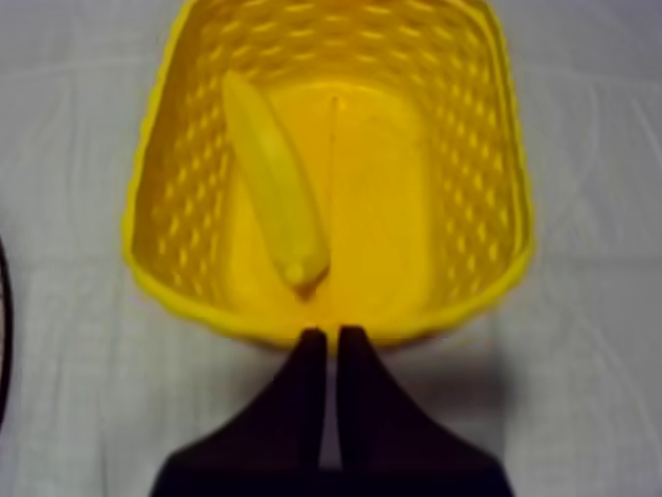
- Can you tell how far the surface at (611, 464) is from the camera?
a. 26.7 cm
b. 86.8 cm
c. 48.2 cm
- a
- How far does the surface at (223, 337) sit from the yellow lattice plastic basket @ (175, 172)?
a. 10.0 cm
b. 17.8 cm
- a
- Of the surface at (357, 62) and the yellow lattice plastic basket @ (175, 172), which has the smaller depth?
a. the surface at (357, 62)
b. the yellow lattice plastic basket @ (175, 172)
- b
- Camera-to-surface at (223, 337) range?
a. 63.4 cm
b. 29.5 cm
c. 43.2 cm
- b
